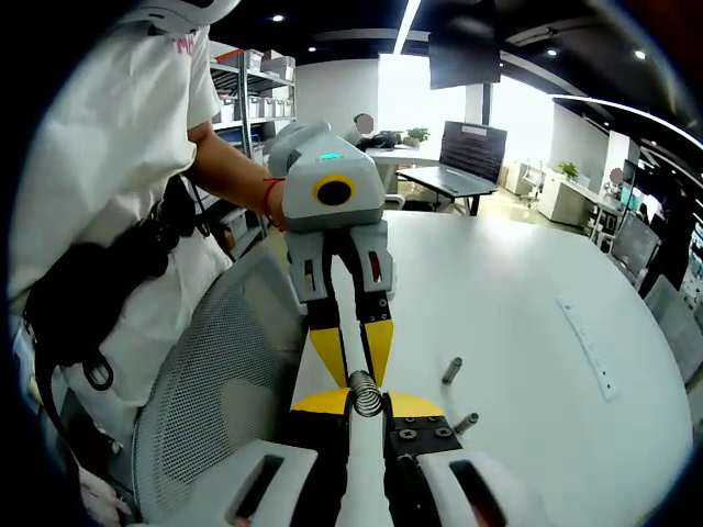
deeper object, point <543, 371> vs point <459, 115> = Point <459, 115>.
point <298, 143> observed depth = 15 centimetres.
depth at point <353, 435> = 25 centimetres.
distance point <544, 335> to point <543, 371> = 9 centimetres.
point <303, 396> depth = 29 centimetres.
depth gap point <544, 335> vs point <199, 396> = 15 centimetres.
